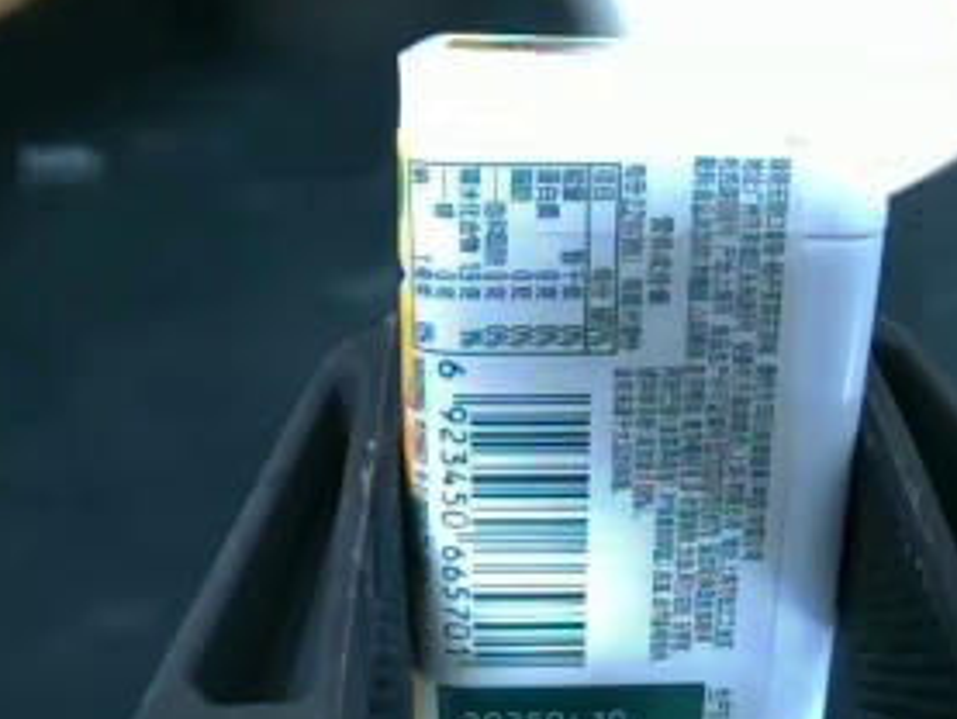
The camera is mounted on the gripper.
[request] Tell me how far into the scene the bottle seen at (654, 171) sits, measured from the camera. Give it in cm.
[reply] About 9.0 cm.
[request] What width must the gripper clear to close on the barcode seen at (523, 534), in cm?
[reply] I'd say 1.1 cm.
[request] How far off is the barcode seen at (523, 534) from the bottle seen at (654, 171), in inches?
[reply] Just about 1.3 in.
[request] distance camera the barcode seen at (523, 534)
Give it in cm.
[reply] I'd say 10.0 cm.
